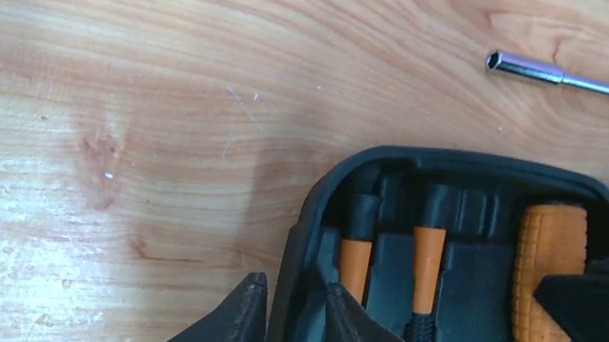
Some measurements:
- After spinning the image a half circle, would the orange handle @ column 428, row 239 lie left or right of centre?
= left
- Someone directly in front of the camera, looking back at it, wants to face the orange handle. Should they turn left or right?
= left
